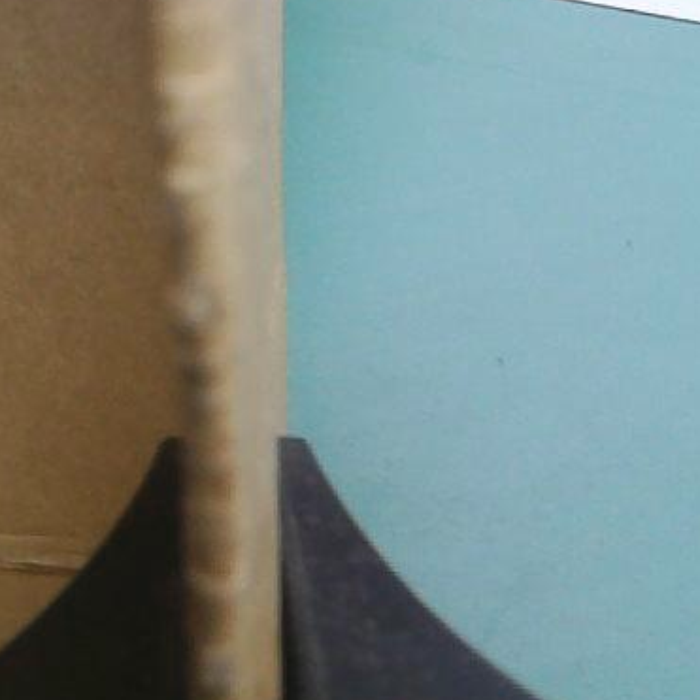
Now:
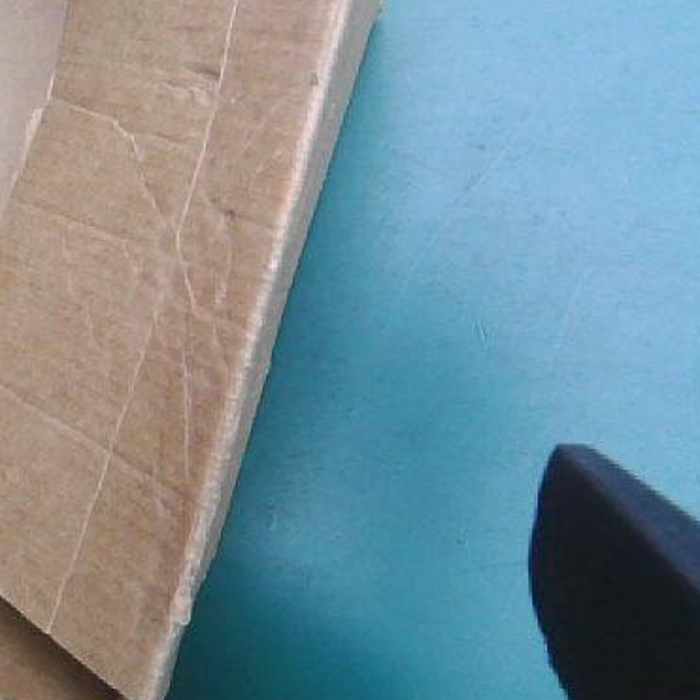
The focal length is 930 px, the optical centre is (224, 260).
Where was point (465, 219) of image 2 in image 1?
hidden
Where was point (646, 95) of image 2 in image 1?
[399, 478]
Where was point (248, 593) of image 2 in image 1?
out of view
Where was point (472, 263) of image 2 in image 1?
hidden
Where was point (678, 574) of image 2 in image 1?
on the gripper
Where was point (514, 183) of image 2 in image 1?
hidden
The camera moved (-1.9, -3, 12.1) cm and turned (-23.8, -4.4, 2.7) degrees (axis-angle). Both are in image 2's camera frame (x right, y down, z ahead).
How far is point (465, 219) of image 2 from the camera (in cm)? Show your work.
Match in image 1: hidden, so can't triangulate
Depth by eye ≈ 28.9 cm
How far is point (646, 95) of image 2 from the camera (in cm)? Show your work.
Match in image 1: (399, 478)
Lens distortion: small
With the camera's turn undone = (399, 478) rotated by (23.8, 4.4, -2.7) degrees = (474, 76)
Disparity in x = 474 − 646 = -172 px
Pixels from centre = 474 − 224 = 250 px
Depth = (focal length × move right − pixels from centre × move ahead) ÷ disparity = (930 × (-1.9) − 250 × 12.1) ÷ (-172) = (-1767 − 3025) ÷ (-172) = -4792 ÷ (-172) = 27.9 cm
